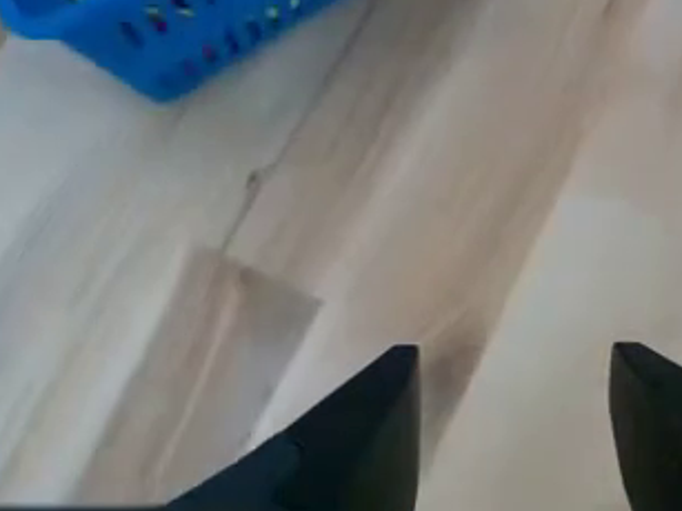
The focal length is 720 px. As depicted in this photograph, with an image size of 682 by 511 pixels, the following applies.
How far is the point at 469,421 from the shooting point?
0.178 metres

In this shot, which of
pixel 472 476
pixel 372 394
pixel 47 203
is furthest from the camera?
pixel 47 203

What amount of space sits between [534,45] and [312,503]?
0.596 ft

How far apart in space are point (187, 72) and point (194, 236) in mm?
47

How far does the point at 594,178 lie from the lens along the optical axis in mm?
194

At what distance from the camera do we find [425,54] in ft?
0.709

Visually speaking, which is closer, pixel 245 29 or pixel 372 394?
pixel 372 394

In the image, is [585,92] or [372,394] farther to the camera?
[585,92]

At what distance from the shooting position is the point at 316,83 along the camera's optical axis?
21.9 centimetres

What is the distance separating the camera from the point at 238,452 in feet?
0.612

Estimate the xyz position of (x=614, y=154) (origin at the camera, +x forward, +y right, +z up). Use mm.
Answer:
(195, 78, 29)

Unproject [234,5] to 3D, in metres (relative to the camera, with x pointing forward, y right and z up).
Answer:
(0.198, -0.027, 0.067)

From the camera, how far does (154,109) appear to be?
0.225m

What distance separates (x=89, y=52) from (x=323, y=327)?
0.284 ft

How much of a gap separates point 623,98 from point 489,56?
4.2 centimetres

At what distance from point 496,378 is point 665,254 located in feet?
0.187

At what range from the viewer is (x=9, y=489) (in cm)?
19.3

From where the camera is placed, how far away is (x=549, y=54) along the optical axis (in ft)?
0.686

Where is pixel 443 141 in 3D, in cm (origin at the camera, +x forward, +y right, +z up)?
(20.5, 3.0, 3.3)

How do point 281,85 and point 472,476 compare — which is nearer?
point 472,476

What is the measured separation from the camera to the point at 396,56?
0.217 m

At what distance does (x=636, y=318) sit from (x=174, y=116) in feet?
0.475

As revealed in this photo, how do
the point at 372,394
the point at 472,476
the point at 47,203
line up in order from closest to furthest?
the point at 372,394 < the point at 472,476 < the point at 47,203
